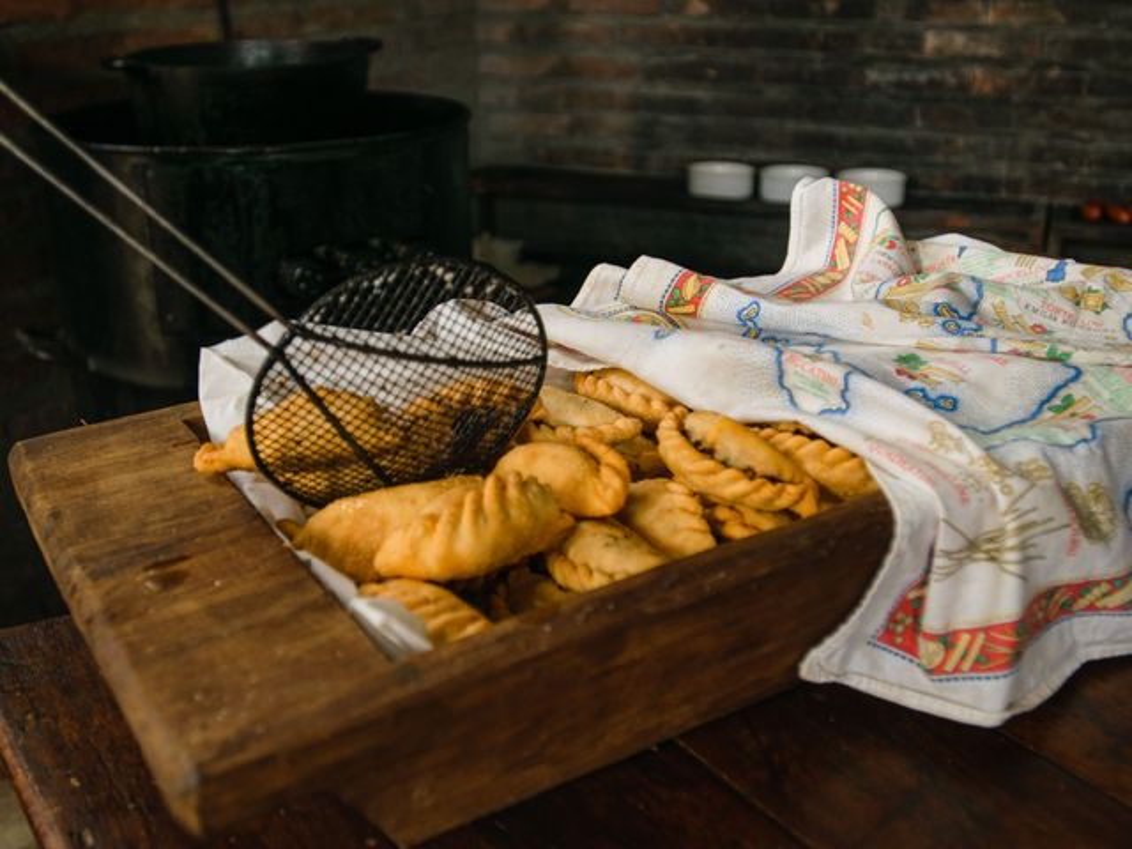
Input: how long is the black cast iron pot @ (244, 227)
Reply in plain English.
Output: 1.6 feet end to end.
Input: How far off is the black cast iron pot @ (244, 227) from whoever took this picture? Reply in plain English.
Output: About 5.9 feet from the camera.
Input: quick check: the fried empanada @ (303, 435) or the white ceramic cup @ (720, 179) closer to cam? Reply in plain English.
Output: The fried empanada is closer.
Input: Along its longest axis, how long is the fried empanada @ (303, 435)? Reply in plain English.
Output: 0.4 feet.
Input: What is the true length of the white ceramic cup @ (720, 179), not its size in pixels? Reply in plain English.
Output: About 0.3 feet.
